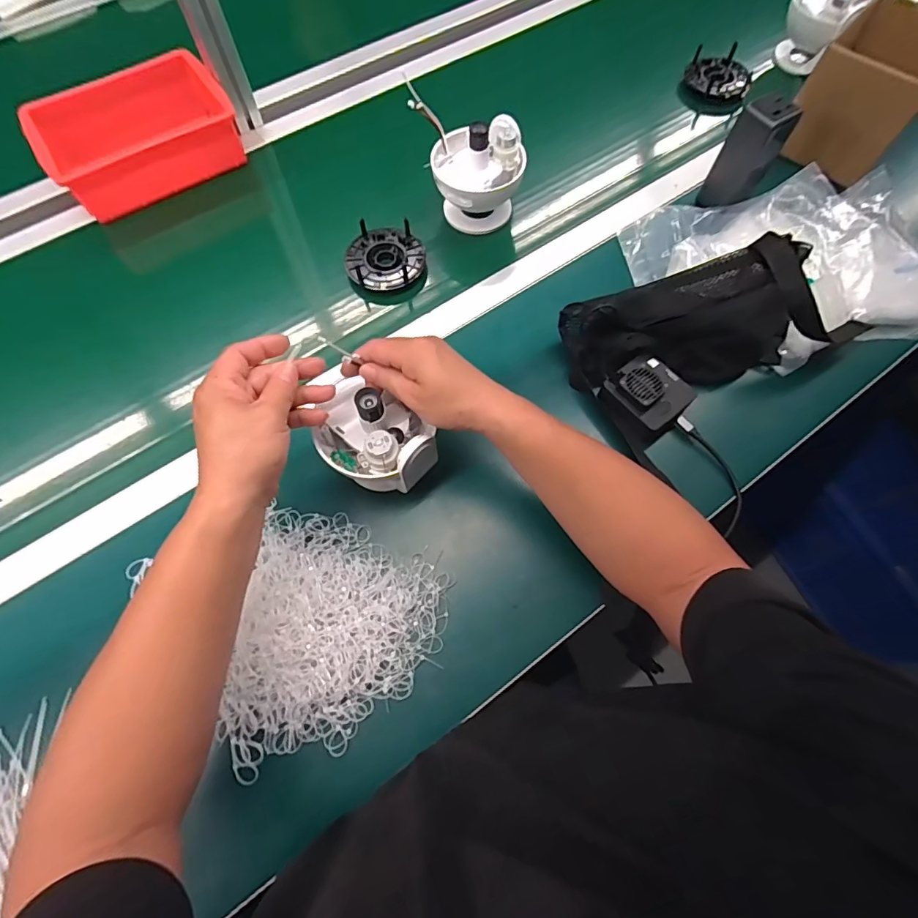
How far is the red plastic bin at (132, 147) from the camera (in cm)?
65.8
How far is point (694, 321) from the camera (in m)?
0.476
